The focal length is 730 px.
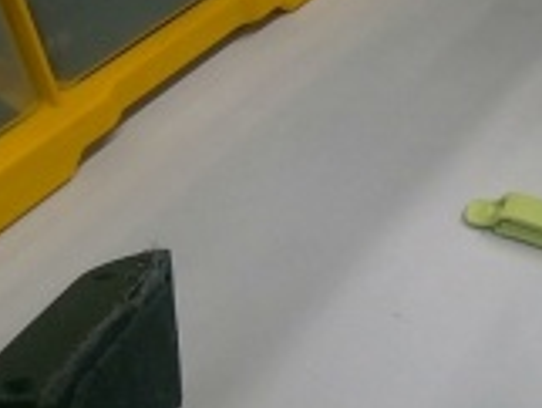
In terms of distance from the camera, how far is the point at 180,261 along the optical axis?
264 millimetres

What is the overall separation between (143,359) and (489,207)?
0.199 metres

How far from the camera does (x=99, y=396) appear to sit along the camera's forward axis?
7.7 centimetres

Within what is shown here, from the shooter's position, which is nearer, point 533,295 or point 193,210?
point 533,295

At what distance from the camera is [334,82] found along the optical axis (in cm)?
32.9

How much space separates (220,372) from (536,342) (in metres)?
0.102

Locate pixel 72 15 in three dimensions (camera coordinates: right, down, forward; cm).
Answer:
(-7.2, -6.9, 28.6)

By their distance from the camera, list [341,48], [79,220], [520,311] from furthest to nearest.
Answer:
[341,48] > [79,220] > [520,311]

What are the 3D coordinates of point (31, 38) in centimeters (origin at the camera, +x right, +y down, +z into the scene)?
(-8.2, -5.7, 27.1)

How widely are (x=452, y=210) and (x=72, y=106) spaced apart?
0.150 metres

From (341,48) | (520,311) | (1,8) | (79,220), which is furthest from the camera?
(341,48)

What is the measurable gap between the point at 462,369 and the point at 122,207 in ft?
0.462

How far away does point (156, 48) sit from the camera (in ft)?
1.039

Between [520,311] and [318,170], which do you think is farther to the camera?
[318,170]

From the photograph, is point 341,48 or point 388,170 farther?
point 341,48

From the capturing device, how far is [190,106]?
326 millimetres

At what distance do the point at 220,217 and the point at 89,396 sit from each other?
0.202 meters

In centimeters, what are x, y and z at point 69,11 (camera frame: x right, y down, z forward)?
(-7.3, -7.0, 28.5)

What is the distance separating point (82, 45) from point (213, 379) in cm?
14.3

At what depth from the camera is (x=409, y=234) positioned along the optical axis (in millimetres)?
263

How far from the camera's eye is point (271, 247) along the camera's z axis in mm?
265

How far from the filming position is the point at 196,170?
297mm

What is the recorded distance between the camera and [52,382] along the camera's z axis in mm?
71
